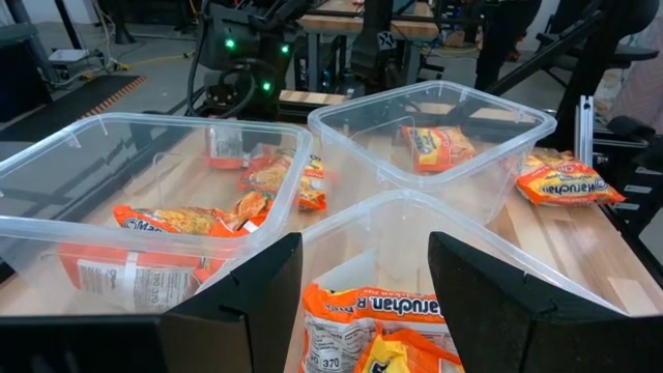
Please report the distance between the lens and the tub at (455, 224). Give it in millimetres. 258 millimetres.
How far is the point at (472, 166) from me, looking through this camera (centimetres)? 31.1 centimetres.
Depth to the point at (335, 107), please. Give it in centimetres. 41.8 centimetres.
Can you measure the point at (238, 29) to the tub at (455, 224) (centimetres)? 36.7 centimetres.
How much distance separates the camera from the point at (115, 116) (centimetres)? 39.5 centimetres.
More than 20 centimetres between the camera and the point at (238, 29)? Yep.
